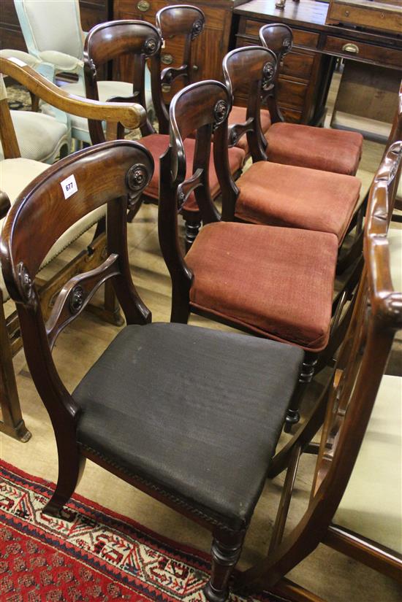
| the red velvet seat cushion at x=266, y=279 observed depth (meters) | 1.86 |
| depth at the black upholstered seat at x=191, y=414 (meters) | 1.53 |
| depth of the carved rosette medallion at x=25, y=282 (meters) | 1.33 |
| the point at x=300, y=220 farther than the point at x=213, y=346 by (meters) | 0.49 |
